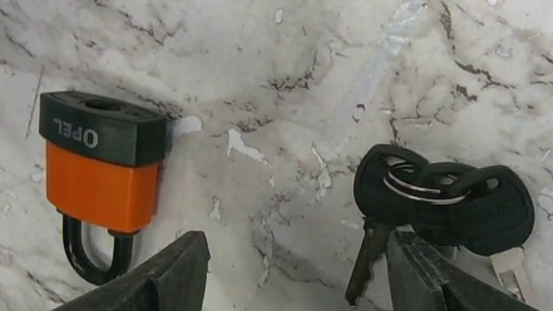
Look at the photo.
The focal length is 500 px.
The orange padlock would linger in the frame longest under a pan in which direction, left or right? Answer: Left
From the camera's angle, does the orange padlock head right if it's pushed away from the silver key seen at (376,233)? Answer: No
Reading the image line by line, starting at the top like a page of text, which of the silver key seen at (376,233) or the orange padlock comes later? Answer: The silver key
If the robot was trying to centre the silver key seen at (376,233), did its aim overshoot to the left? Answer: Yes
